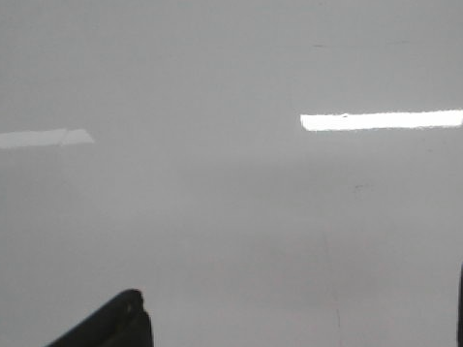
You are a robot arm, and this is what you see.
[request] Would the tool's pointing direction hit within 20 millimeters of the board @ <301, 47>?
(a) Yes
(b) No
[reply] b
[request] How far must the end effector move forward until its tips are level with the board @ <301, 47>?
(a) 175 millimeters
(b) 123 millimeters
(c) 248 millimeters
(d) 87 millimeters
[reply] c
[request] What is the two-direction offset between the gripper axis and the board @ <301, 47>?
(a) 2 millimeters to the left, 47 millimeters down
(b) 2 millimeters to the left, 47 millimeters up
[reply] b
